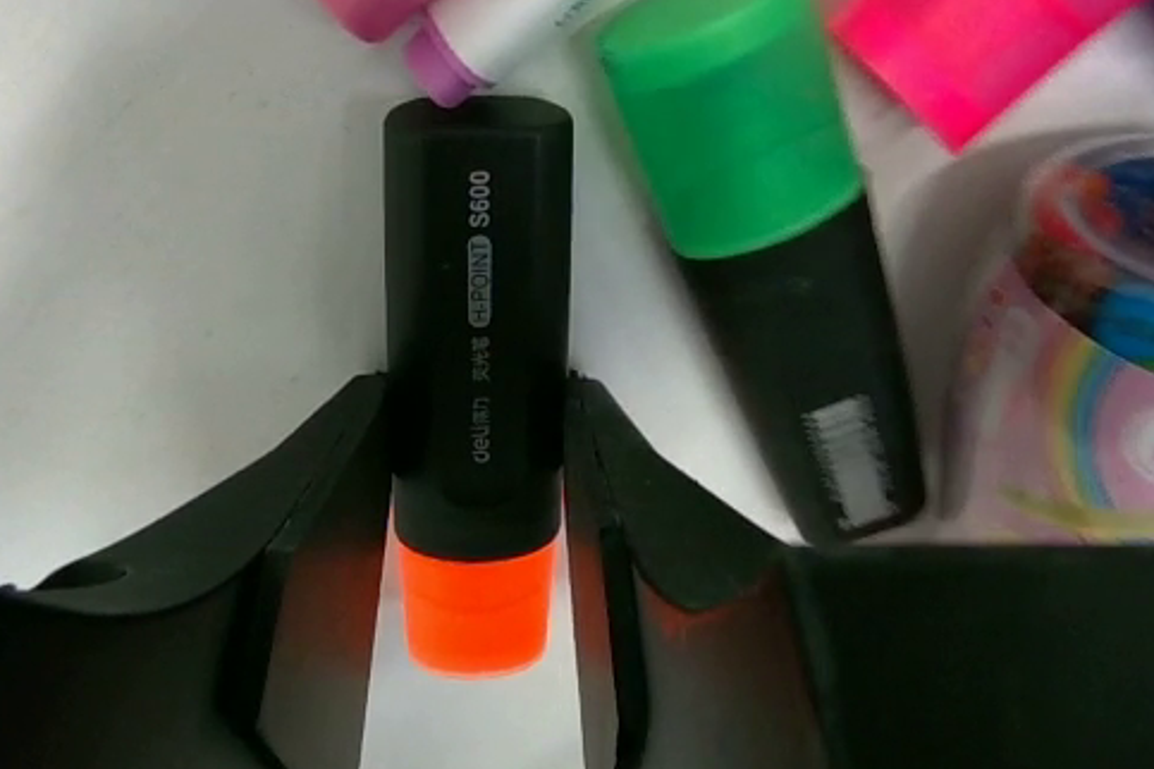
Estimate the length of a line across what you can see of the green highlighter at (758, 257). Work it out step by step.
Real size ≈ 2.5 cm
Opposite edges: (686, 279), (871, 223)
Apparent size = sqrt((871 - 686)^2 + (279 - 223)^2) = 193 px
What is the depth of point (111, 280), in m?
0.134
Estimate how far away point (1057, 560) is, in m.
0.033
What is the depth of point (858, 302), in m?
0.130
